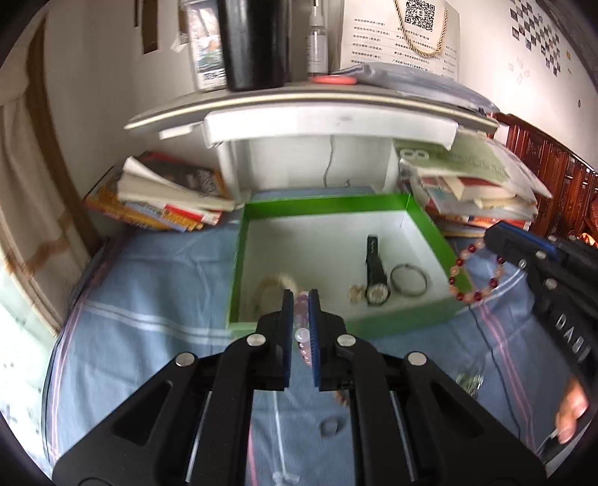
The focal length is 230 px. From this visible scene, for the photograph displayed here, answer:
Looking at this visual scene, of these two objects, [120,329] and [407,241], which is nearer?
[120,329]

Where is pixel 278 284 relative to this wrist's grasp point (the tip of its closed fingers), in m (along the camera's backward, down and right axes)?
(-0.147, 0.023, -0.025)

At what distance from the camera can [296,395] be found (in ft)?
0.663

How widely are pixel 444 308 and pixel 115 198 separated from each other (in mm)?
561

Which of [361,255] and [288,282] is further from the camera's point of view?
[361,255]

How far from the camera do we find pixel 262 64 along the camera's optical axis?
17.5cm

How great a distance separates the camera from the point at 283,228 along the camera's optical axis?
1.210ft

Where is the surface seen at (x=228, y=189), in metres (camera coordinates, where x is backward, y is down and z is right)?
(-0.442, -0.096, -0.141)

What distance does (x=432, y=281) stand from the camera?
0.294m

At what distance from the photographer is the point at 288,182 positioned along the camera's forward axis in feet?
1.746

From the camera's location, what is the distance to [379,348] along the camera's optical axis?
0.238 m

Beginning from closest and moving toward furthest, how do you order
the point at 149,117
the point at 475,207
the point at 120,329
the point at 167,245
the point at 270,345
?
the point at 270,345
the point at 149,117
the point at 120,329
the point at 475,207
the point at 167,245

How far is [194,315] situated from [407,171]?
13.28 inches

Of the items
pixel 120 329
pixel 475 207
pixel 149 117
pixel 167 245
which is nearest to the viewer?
pixel 149 117

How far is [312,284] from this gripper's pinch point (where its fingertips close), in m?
0.182

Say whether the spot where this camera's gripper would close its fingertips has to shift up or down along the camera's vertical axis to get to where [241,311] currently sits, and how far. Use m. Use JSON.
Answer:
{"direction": "down", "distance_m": 0.046}

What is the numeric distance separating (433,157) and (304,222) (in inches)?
8.73

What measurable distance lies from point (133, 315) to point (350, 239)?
1.200ft

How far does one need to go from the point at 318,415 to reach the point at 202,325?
0.181m

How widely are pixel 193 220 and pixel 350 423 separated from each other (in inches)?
15.45

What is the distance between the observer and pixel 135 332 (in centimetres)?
24.6

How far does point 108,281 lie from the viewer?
0.311 m

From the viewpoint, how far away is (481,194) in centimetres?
27.1

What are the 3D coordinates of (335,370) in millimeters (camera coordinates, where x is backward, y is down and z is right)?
(-65, 43, 12)

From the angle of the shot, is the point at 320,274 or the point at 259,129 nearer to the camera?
the point at 259,129

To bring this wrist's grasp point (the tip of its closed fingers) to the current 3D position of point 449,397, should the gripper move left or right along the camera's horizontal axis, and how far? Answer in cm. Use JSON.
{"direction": "right", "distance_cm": 4.3}

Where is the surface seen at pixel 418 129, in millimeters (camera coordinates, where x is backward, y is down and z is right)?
(-180, -102, 114)
